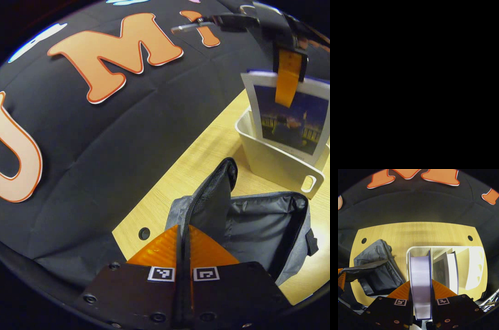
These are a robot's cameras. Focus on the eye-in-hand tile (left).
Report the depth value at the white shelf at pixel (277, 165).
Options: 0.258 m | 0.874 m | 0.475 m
0.258 m
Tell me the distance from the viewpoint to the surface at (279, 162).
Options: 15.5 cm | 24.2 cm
24.2 cm
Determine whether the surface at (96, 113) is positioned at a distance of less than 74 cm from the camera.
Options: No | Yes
Yes
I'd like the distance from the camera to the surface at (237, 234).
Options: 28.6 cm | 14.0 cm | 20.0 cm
28.6 cm
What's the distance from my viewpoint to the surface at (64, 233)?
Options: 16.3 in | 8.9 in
16.3 in
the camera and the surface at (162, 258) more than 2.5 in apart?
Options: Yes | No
Yes
